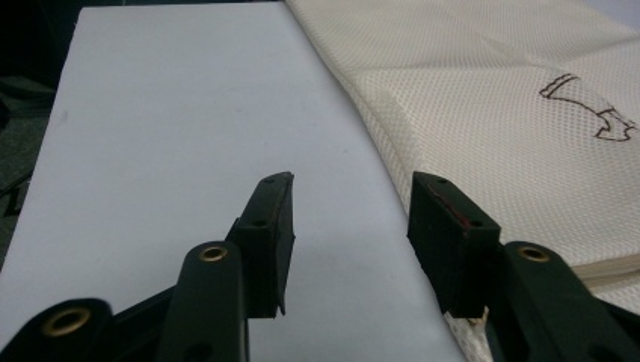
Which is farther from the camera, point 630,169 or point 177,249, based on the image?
point 630,169

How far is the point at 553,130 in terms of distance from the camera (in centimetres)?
24.1

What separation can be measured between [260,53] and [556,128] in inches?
9.41

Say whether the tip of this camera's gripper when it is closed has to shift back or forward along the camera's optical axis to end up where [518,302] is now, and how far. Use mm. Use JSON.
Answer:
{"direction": "back", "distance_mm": 51}

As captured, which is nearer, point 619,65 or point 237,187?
point 237,187

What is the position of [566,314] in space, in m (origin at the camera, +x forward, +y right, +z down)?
(0.053, 0.041, 0.022)

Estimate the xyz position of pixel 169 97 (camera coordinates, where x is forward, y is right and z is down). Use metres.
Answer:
(0.228, -0.104, -0.058)

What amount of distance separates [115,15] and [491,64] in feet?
1.120

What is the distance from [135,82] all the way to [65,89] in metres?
0.044

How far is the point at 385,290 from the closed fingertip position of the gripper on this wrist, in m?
0.066

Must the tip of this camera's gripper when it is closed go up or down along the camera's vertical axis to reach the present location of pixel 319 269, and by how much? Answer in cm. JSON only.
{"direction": "down", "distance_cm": 3.6}

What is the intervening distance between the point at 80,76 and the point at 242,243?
0.239 metres

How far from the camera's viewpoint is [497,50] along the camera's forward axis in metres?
0.313

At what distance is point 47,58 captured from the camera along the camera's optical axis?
980mm

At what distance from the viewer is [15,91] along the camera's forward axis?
106.0cm

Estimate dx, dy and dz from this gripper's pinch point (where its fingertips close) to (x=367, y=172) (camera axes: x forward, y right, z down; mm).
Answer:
(90, 20, -11)

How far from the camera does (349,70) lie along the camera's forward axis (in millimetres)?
251

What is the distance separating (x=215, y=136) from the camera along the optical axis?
0.208 meters

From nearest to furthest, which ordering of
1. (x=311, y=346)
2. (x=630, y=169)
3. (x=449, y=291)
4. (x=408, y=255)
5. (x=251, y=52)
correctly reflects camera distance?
(x=449, y=291) < (x=311, y=346) < (x=408, y=255) < (x=630, y=169) < (x=251, y=52)

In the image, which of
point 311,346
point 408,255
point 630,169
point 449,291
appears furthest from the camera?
point 630,169

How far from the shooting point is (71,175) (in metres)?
0.180

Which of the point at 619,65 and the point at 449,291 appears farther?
the point at 619,65

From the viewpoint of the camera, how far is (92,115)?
0.210 metres

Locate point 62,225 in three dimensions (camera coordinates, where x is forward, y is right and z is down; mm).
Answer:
(161, -127, 22)

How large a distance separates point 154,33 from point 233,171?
0.572 feet

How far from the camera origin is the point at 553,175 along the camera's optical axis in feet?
0.697

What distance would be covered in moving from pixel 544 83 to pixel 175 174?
0.944ft
